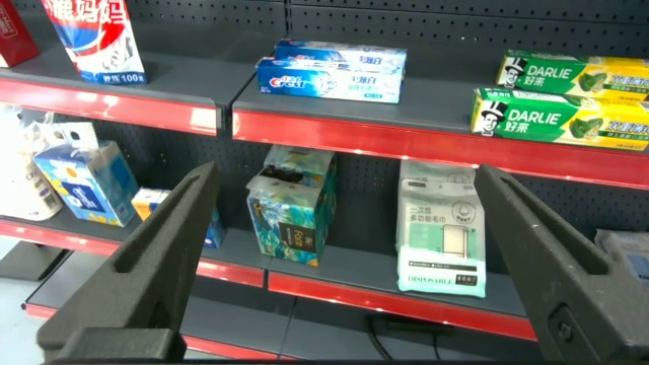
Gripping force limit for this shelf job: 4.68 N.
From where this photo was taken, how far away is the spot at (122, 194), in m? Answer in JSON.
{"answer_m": 0.749}
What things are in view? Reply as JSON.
["store shelves with red edges", "Crest toothpaste boxes", "Darlie toothpaste boxes", "white, red and blue detergent bag", "patterned teal package", "green and white disposable towel pack", "blue and white package", "black gripper fingers"]
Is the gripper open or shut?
The gripper is open, with its two fingers spread apart.
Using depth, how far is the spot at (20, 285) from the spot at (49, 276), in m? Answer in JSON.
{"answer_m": 0.206}
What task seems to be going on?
A gripper seems to be about to pick or place goods on a store shelf.
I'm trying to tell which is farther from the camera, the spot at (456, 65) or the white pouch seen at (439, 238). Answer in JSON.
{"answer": "white pouch seen at (439, 238)"}
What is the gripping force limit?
4.68 N
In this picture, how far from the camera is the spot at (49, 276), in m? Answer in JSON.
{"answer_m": 1.096}
